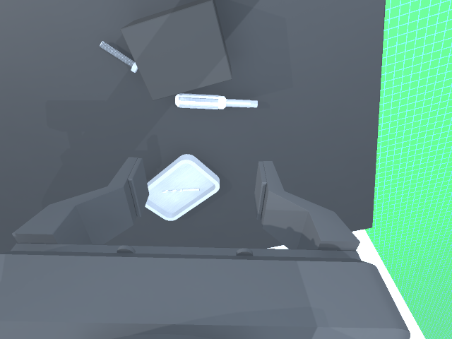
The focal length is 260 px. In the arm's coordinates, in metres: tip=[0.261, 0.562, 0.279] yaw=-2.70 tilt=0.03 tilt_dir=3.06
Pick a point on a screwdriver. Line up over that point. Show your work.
Screwdriver: pixel (210, 102)
Where the gripper would land: (211, 63)
Gap right in the picture ≈ -0.002 m
Gap up in the picture ≈ -0.059 m
Picture right, in the arm's axes = (cos(yaw), sin(yaw)) = (cos(-2.70), sin(-2.70)) = (-0.904, -0.427)
Picture up, in the arm's axes = (-sin(yaw), cos(yaw)) = (0.427, -0.904)
Move = gap right * picture right + gap up * picture up = -0.002 * (-0.904, -0.427) + (-0.059) * (0.427, -0.904) = (-0.023, 0.054) m
New position = tip + move = (0.261, 0.562) + (-0.023, 0.054) = (0.238, 0.616) m
Length of the move = sqrt((-0.023)^2 + 0.054^2) = 0.059 m
Already lined up (within 0.02 m)? 0.059 >= 0.02, so no
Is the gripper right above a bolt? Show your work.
Bolt: pixel (119, 56)
Where the gripper would land: (211, 63)
Gap right in the picture ≈ -0.109 m
Gap up in the picture ≈ -0.007 m, ignoring height (the point only appears above the landing spot because of the viewpoint)
Picture right, in the arm's axes = (cos(yaw), sin(yaw)) = (cos(-2.70), sin(-2.70)) = (-0.904, -0.427)
Picture up, in the arm's axes = (-sin(yaw), cos(yaw)) = (0.427, -0.904)
Move = gap right * picture right + gap up * picture up = -0.109 * (-0.904, -0.427) + (-0.007) * (0.427, -0.904) = (0.096, 0.053) m
New position = tip + move = (0.261, 0.562) + (0.096, 0.053) = (0.357, 0.615) m
Length of the move = sqrt(0.096^2 + 0.053^2) = 0.110 m
Lined up (within 0.02 m)? 0.110 >= 0.02, so no
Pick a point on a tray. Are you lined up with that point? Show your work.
Tray: pixel (178, 179)
Where the gripper would land: (211, 63)
Gap right in the picture ≈ -0.057 m
Gap up in the picture ≈ -0.202 m
Picture right, in the arm's axes = (cos(yaw), sin(yaw)) = (cos(-2.70), sin(-2.70)) = (-0.904, -0.427)
Picture up, in the arm's axes = (-sin(yaw), cos(yaw)) = (0.427, -0.904)
Move = gap right * picture right + gap up * picture up = -0.057 * (-0.904, -0.427) + (-0.202) * (0.427, -0.904) = (-0.035, 0.207) m
New position = tip + move = (0.261, 0.562) + (-0.035, 0.207) = (0.226, 0.769) m
Length of the move = sqrt((-0.035)^2 + 0.207^2) = 0.210 m
Lined up (within 0.02 m)? 0.210 >= 0.02, so no
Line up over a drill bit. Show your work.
Drill bit: pixel (181, 190)
Where the gripper would land: (211, 63)
Gap right in the picture ≈ -0.052 m
Gap up in the picture ≈ -0.223 m
Picture right, in the arm's axes = (cos(yaw), sin(yaw)) = (cos(-2.70), sin(-2.70)) = (-0.904, -0.427)
Picture up, in the arm's axes = (-sin(yaw), cos(yaw)) = (0.427, -0.904)
Move = gap right * picture right + gap up * picture up = -0.052 * (-0.904, -0.427) + (-0.223) * (0.427, -0.904) = (-0.048, 0.224) m
New position = tip + move = (0.261, 0.562) + (-0.048, 0.224) = (0.213, 0.786) m
Length of the move = sqrt((-0.048)^2 + 0.224^2) = 0.229 m
Already lined up (within 0.02 m)? 0.229 >= 0.02, so no
